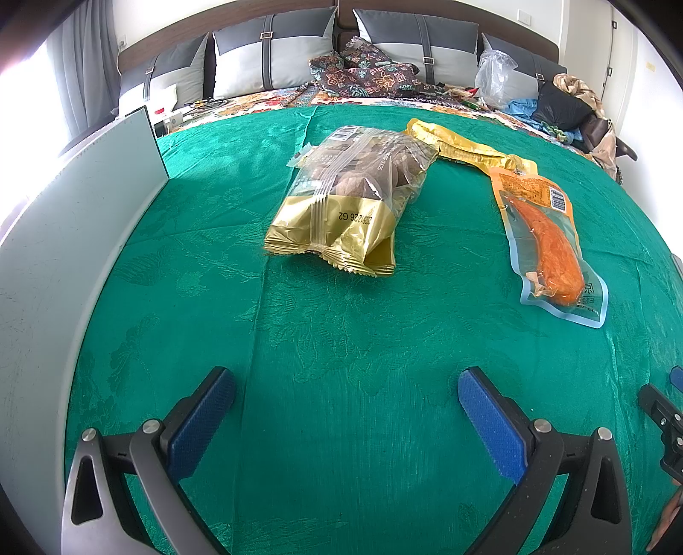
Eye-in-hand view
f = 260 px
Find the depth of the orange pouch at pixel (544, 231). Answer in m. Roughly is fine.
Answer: 0.16 m
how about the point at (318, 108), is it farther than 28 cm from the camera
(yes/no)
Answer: Yes
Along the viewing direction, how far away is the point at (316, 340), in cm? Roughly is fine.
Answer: 13 cm
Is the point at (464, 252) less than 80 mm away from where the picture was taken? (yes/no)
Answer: No
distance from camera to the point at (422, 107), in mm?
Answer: 650 mm
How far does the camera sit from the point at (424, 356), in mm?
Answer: 121 mm
